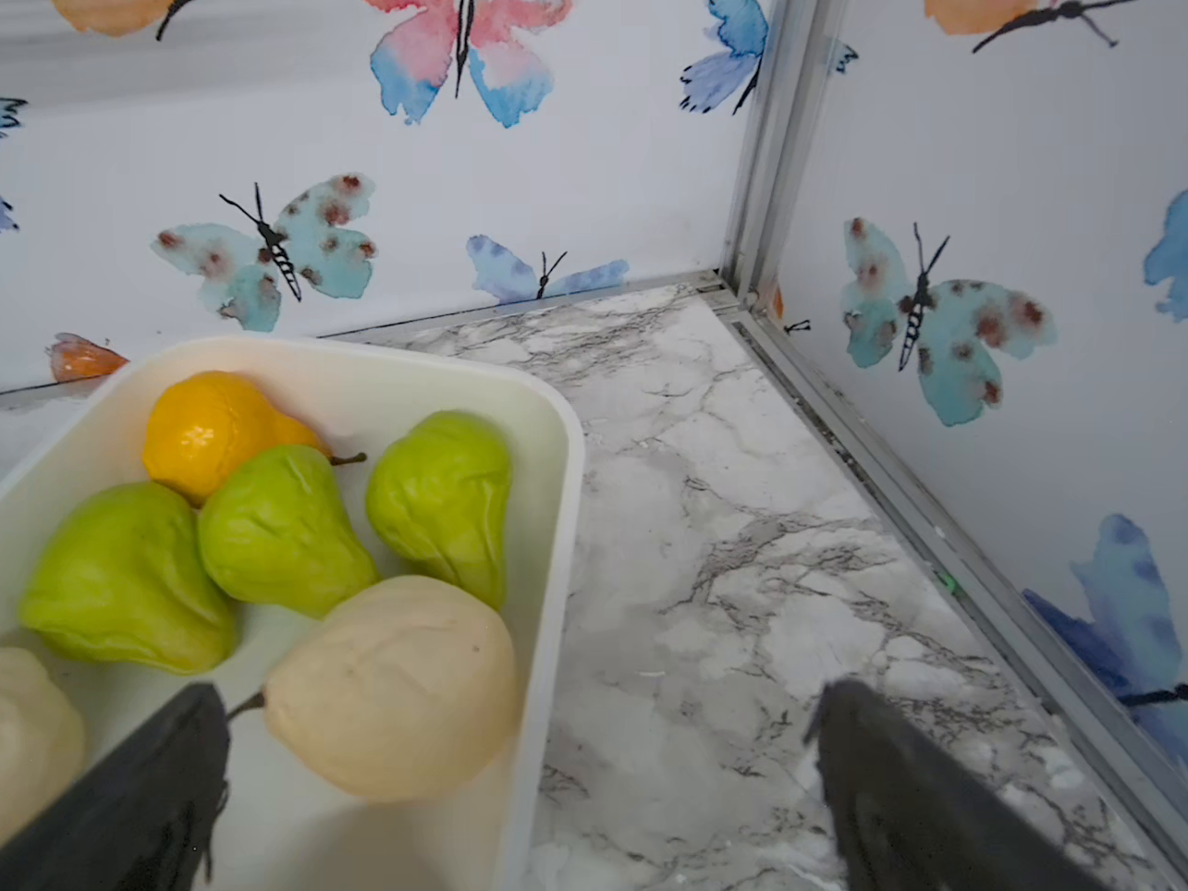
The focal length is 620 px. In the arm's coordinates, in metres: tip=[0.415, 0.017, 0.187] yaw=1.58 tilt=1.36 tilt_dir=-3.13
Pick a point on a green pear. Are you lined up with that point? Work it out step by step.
Green pear: at (282, 553)
Spot straight below the gripper: below the picture
Gap right in the picture: about -0.101 m
Gap up in the picture: about 0.118 m
Picture right, in the arm's axes = (cos(yaw), sin(yaw)) = (cos(1.58), sin(1.58)) = (-0.009, 1.000)
Picture up, in the arm's axes = (-sin(yaw), cos(yaw)) = (-1.000, -0.009)
Move = gap right * picture right + gap up * picture up = -0.101 * (-0.009, 1.000) + 0.118 * (-1.000, -0.009) = (-0.117, -0.102) m
Target = tip + move = (0.415, 0.017) + (-0.117, -0.102) = (0.298, -0.085) m
Length of the move = sqrt((-0.117)^2 + (-0.102)^2) = 0.155 m
Lined up (within 0.02 m)? 0.155 >= 0.02, so no
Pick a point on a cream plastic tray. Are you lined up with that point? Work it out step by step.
Cream plastic tray: at (337, 861)
Spot straight below the gripper: below the picture
Gap right in the picture: about -0.070 m
Gap up in the picture: about 0.032 m
Picture right, in the arm's axes = (cos(yaw), sin(yaw)) = (cos(1.58), sin(1.58)) = (-0.009, 1.000)
Picture up, in the arm's axes = (-sin(yaw), cos(yaw)) = (-1.000, -0.009)
Move = gap right * picture right + gap up * picture up = -0.070 * (-0.009, 1.000) + 0.032 * (-1.000, -0.009) = (-0.031, -0.070) m
Target = tip + move = (0.415, 0.017) + (-0.031, -0.070) = (0.384, -0.053) m
Length of the move = sqrt((-0.031)^2 + (-0.070)^2) = 0.077 m
Lined up (within 0.02 m)? 0.077 >= 0.02, so no
